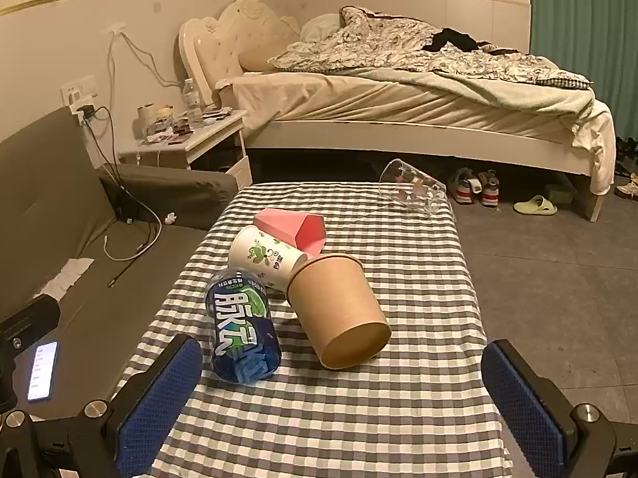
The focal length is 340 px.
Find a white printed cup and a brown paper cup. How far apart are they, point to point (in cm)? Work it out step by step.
White printed cup: at (260, 253), depth ≈ 38.8 cm
Brown paper cup: at (335, 305), depth ≈ 29.8 cm
Difference across the image ≈ 10.1 cm
Depth difference = 38.8 - 29.8 = 9.0 cm
Straight-line distance = sqrt(difference across the image^2 + depth difference^2) = sqrt(10.1^2 + 9.0^2) = 13.5 cm
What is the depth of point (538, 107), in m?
1.17
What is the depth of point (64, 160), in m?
0.77
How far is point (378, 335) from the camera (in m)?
0.31
